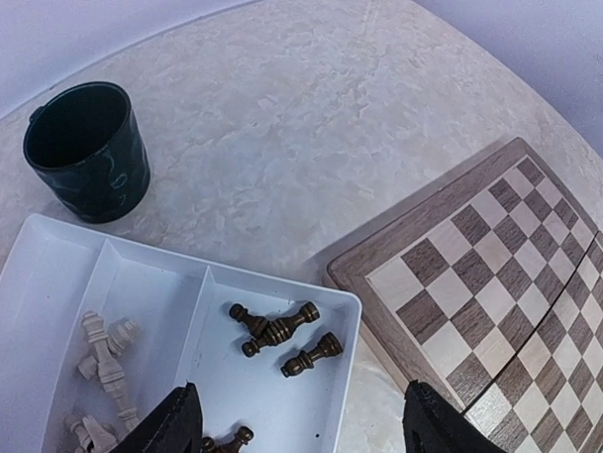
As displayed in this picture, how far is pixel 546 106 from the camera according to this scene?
1.409 feet

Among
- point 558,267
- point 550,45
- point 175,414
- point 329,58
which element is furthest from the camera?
point 550,45

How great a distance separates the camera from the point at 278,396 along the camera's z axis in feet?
0.712

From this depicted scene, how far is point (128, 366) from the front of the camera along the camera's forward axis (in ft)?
0.701

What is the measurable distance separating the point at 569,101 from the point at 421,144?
38.7 centimetres

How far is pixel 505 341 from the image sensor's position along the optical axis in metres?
0.227

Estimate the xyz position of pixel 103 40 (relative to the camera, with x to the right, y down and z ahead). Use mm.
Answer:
(-266, -252, 373)

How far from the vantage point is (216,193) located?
11.38 inches

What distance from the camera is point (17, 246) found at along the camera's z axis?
0.690 feet

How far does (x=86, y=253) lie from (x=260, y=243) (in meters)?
0.146

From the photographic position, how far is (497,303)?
24.1 centimetres

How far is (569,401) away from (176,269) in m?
0.338

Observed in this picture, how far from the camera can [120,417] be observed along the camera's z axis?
0.187 m

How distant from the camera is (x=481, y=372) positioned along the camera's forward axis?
21.5cm

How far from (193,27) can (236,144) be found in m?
0.231

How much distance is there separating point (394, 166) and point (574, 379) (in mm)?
261

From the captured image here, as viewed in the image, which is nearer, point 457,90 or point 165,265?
point 165,265

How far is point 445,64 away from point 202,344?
0.456 meters

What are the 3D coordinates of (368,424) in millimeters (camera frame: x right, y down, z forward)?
(48, 139, 216)

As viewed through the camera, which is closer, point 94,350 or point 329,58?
point 94,350

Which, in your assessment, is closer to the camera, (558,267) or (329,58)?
(558,267)

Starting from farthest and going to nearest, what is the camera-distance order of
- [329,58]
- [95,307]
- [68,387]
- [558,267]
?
[329,58], [558,267], [95,307], [68,387]

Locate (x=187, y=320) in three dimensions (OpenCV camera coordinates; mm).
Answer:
(-81, 67, 235)
